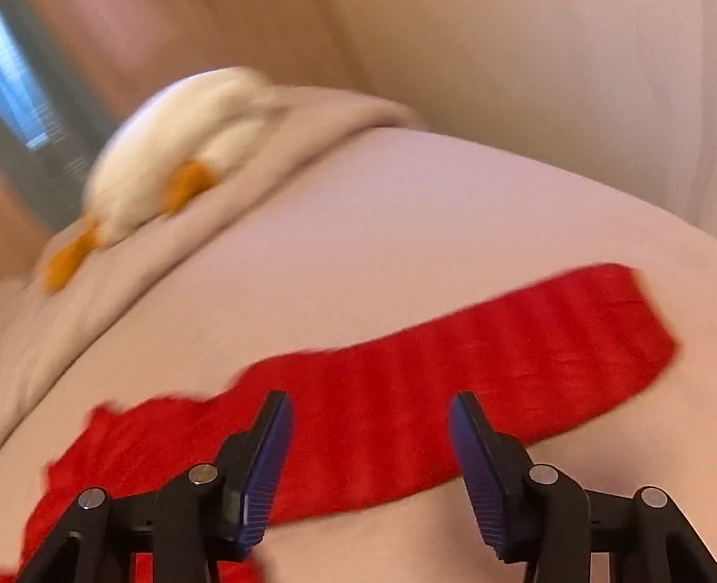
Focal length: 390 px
Operator: what depth is the spot at pixel 202,185 at
Robot: 70.5 centimeters.
Operator: Checking: how far is the spot at pixel 194,231 from the spot at pixel 461,533?
Robot: 64.7 centimeters.
Operator: Tell me the distance from the camera to the spot at pixel 277,203.
Robot: 66.6 centimeters.
Operator: Let me check the distance from the spot at pixel 601,273 to the spot at pixel 556,11.
Robot: 58.5 centimeters.
Operator: Of the spot at pixel 98,427 and the spot at pixel 194,231, is the latter farther from the camera? Yes or no?
Robot: Yes.
Operator: camera to the spot at pixel 601,273 distance pls
Robot: 29.3 centimeters.
Operator: Which of the spot at pixel 461,533 or the spot at pixel 556,11 is the shorter distance from the camera?
Robot: The spot at pixel 461,533.
Operator: Measure how far the spot at pixel 202,185 and the spot at pixel 277,203 are from each other.
Robot: 17.6 centimeters.
